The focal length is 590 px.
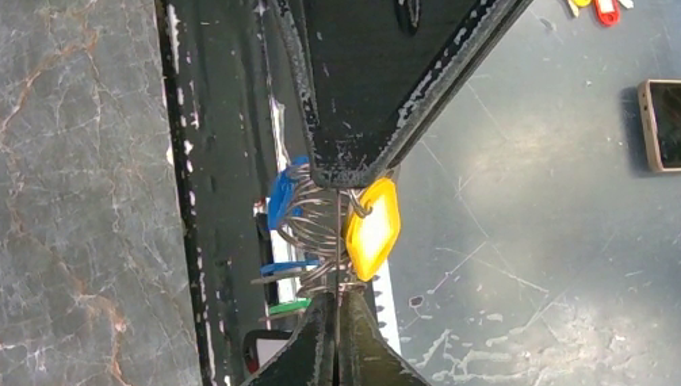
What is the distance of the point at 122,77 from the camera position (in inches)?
14.55

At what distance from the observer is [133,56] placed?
1.227 ft

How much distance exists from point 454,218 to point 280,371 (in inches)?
13.63

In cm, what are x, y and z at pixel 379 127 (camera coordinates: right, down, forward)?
(0.7, -1.2, 11.1)

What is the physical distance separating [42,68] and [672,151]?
47.5 centimetres

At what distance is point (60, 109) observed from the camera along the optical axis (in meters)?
0.354

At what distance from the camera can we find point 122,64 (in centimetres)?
37.1

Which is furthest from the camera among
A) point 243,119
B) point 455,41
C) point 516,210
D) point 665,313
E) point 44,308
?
point 665,313

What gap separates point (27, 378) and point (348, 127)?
0.978 feet

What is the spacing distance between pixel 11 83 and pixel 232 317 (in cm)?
19.1

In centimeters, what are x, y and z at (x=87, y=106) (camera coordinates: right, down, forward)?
(-15.4, -5.2, 36.0)

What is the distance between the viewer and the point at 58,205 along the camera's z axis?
0.344 m

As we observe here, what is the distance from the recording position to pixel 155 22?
0.383m

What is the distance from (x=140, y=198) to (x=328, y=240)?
0.786 feet

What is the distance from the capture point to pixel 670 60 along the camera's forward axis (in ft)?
1.714

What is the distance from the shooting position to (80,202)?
348mm

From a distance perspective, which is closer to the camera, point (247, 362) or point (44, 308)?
point (44, 308)

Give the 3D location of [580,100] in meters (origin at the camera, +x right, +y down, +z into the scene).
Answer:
(0.196, -0.075, 0.481)

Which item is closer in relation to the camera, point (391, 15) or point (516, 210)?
point (391, 15)

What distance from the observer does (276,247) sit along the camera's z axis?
38.0cm

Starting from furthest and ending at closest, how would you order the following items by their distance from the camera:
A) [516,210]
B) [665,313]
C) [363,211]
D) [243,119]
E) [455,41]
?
1. [665,313]
2. [516,210]
3. [243,119]
4. [363,211]
5. [455,41]

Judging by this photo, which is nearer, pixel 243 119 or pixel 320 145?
pixel 320 145

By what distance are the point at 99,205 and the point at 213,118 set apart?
0.292ft
